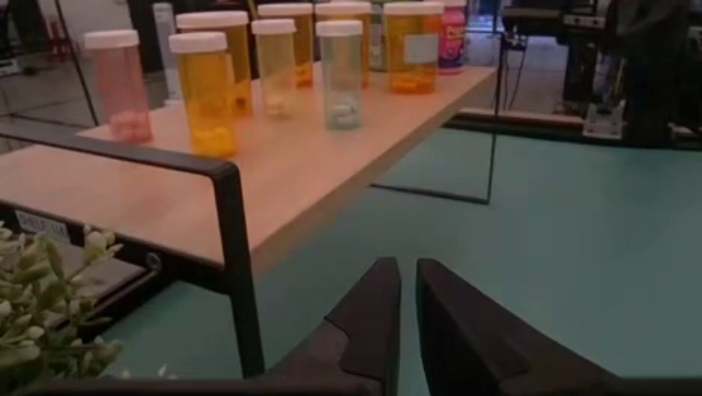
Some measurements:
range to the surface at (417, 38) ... 35.6 centimetres
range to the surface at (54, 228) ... 19.3 centimetres
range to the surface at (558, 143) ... 68.2 centimetres
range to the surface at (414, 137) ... 28.8 centimetres
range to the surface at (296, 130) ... 29.1 centimetres
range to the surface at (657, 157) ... 61.5 centimetres
